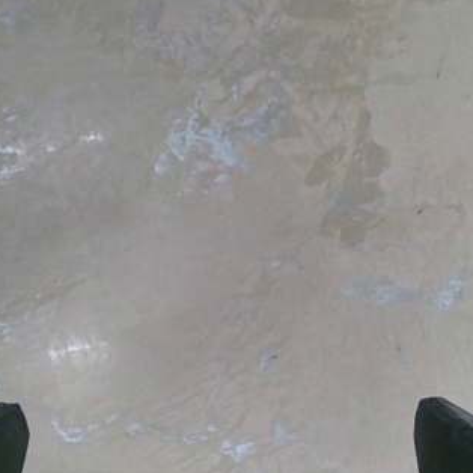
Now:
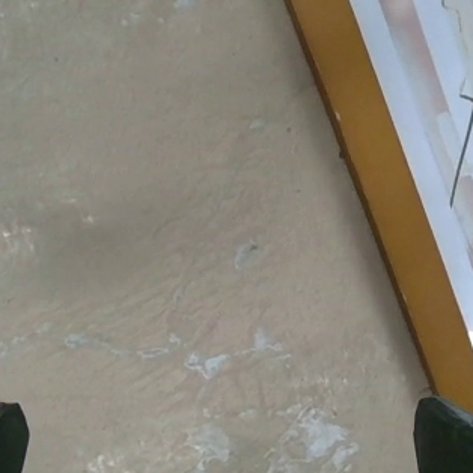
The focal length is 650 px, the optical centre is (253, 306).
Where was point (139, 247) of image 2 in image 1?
[186, 357]
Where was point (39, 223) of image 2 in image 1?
[112, 338]
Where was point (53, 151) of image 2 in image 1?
[125, 285]
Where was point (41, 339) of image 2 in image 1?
[109, 427]
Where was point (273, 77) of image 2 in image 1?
[288, 230]
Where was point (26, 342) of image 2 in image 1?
[98, 429]
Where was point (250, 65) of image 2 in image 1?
[271, 221]
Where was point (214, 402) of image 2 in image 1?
out of view
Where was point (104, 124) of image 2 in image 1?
[163, 265]
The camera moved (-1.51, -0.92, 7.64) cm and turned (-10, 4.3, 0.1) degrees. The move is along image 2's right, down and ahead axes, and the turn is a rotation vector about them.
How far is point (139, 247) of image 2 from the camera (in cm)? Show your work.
Match in image 1: (186, 357)
Lens distortion: small
Corrected for the turn = (186, 357) rotated by (10, -4.3, -0.1) degrees = (136, 243)
Disparity in y = 243 − 247 = -4 px, too small to triangulate
Estimated depth ≈ 25.8 cm
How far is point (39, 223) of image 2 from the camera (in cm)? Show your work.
Match in image 1: (112, 338)
Lens distortion: small
Corrected for the turn = (112, 338) rotated by (10, -4.3, -0.1) degrees = (59, 224)
Disparity in x = 59 − 39 = 20 px
Pixels from centre = 59 − 253 = -194 px
Depth = (focal length × move right − pixels from centre × move ahead) / disparity = (650 × (-1.51) − (-194) × 7.64) / 20 = (-981.5 − (-1482.16)) / 20 = 500.66 / 20 = 25.0 cm
